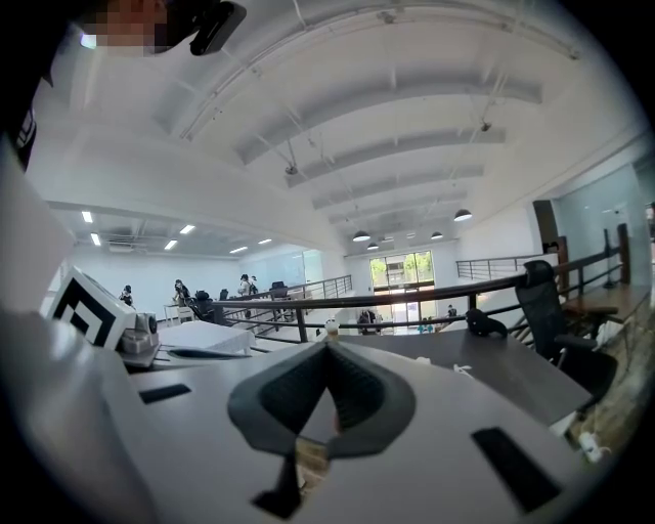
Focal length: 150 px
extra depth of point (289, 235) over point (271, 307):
7.7 feet
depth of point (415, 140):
8.4 feet
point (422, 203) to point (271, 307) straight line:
19.4 feet
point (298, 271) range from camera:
19.0 feet
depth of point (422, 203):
16.2 feet
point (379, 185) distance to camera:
14.1 feet
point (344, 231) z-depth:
23.0 feet
